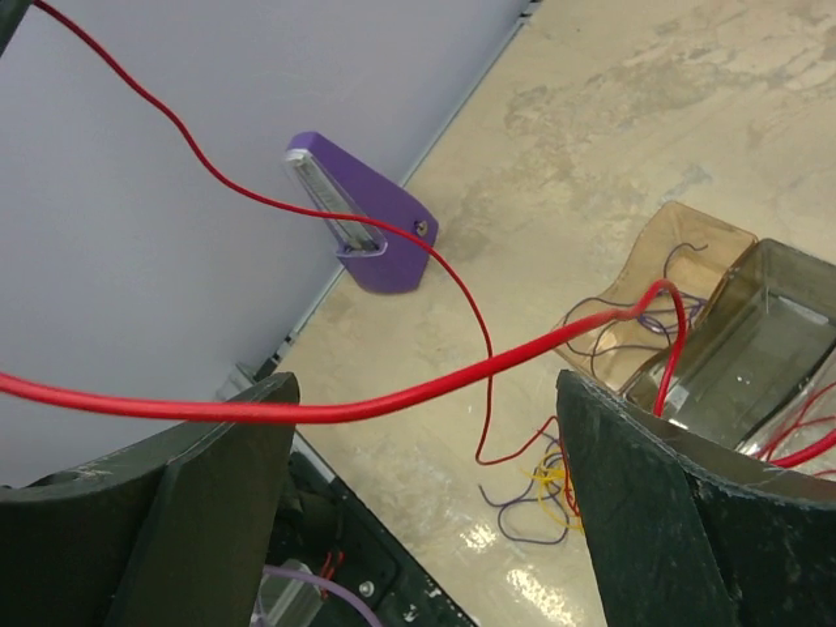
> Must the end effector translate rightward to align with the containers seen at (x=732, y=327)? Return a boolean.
True
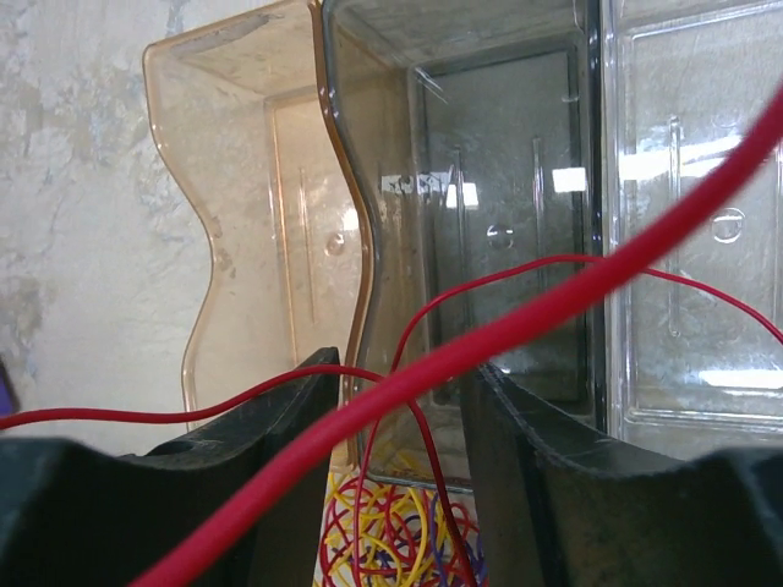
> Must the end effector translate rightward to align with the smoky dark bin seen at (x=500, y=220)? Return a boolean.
True
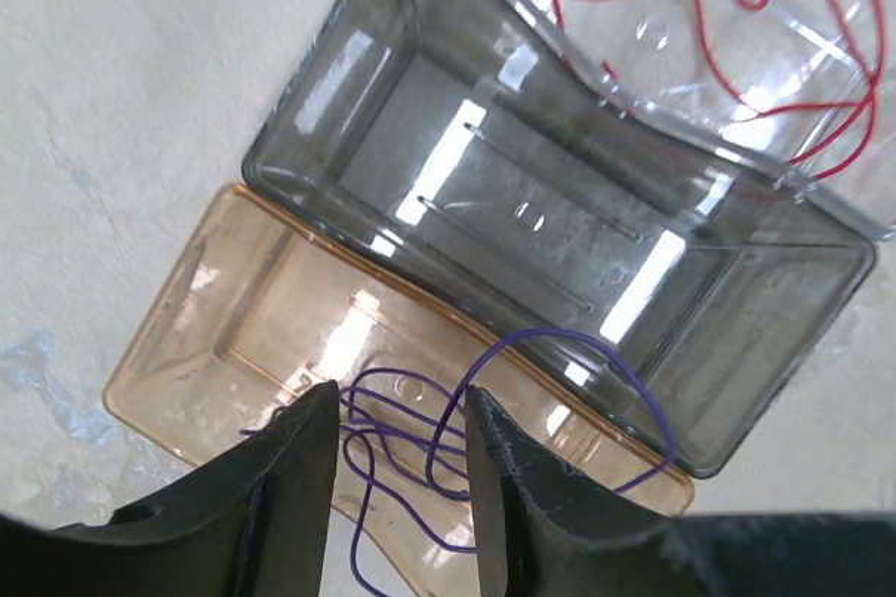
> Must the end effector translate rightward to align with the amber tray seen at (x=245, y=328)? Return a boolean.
False
